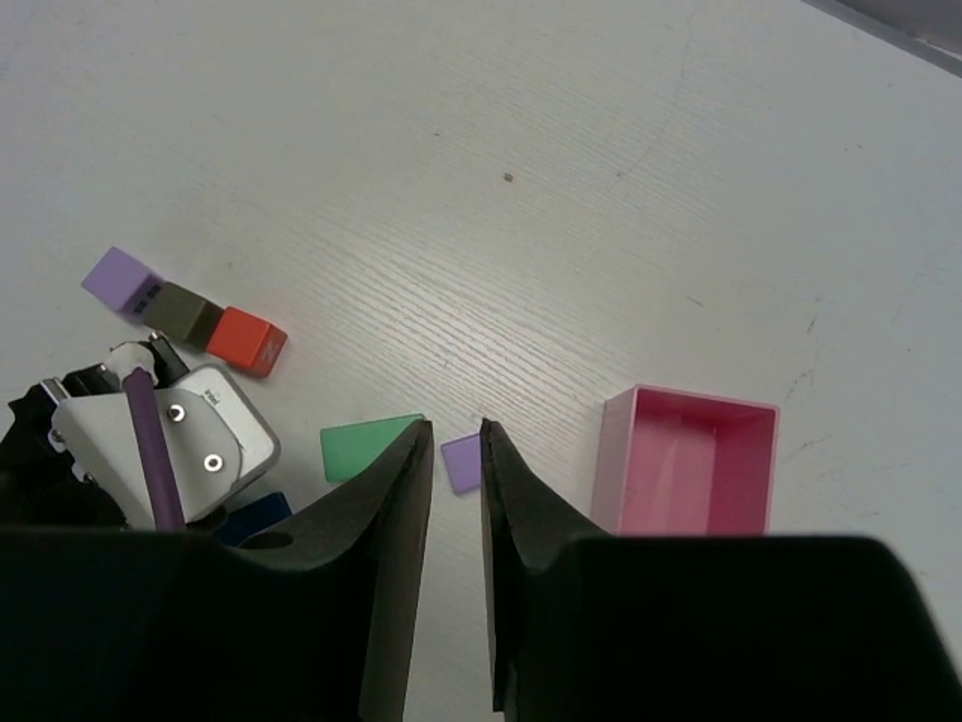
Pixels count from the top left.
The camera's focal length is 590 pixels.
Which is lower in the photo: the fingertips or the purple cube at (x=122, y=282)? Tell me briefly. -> In the photo, the fingertips appear lower than the purple cube at (x=122, y=282).
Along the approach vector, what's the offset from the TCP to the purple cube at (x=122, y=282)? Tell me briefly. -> About 17.3cm along the axis.
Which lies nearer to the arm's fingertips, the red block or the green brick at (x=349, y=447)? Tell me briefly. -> The green brick is nearest.
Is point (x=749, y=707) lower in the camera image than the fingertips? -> Yes.
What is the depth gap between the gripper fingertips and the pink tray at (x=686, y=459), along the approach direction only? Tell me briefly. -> 10.3cm or so.
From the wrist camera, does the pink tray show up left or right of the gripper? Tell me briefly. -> It's right for the pink tray.
